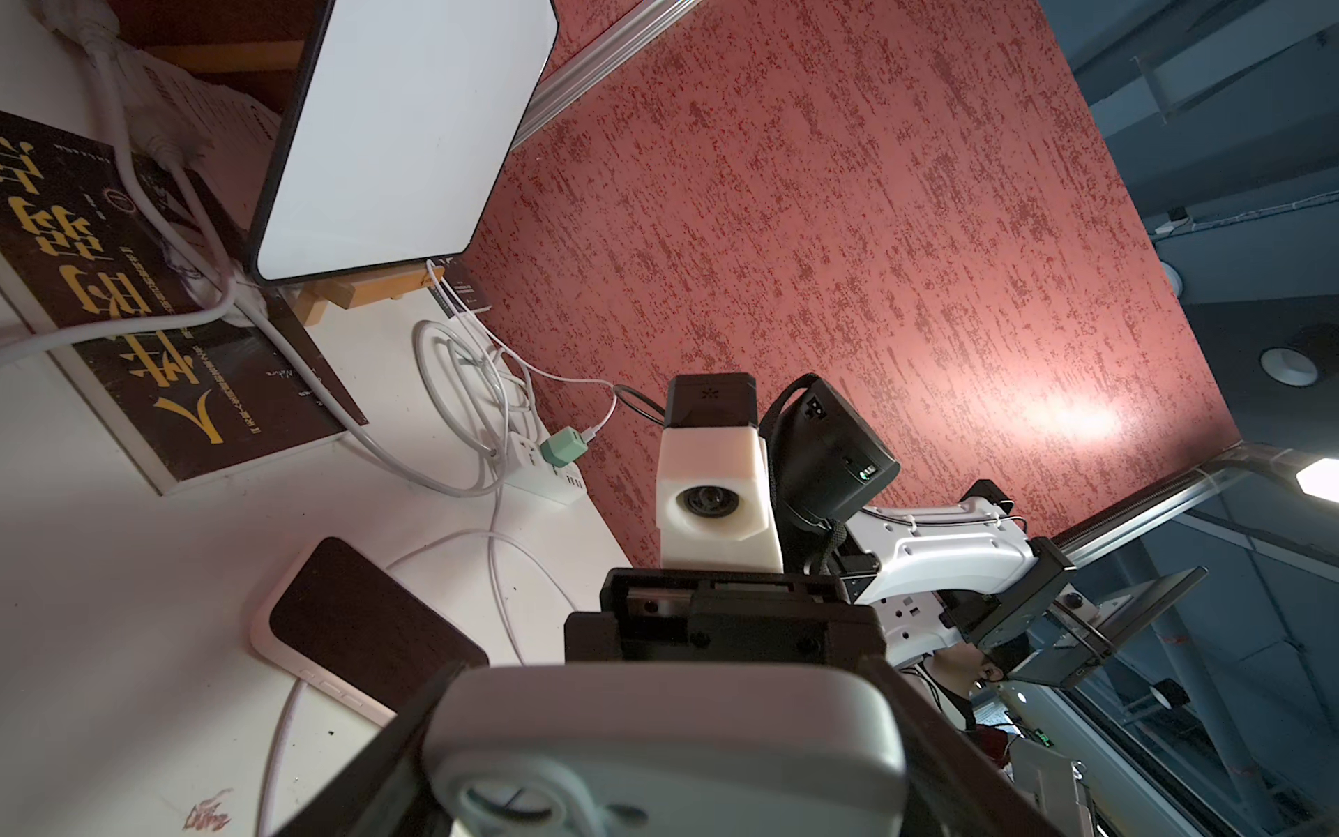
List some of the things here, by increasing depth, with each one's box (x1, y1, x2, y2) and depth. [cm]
- white tablet: [248, 0, 557, 285]; 34.0 cm
- wooden stand: [292, 266, 433, 327]; 36.2 cm
- white cable: [414, 321, 501, 459]; 54.0 cm
- white power strip: [504, 431, 587, 505]; 54.5 cm
- green plug: [540, 426, 588, 468]; 59.5 cm

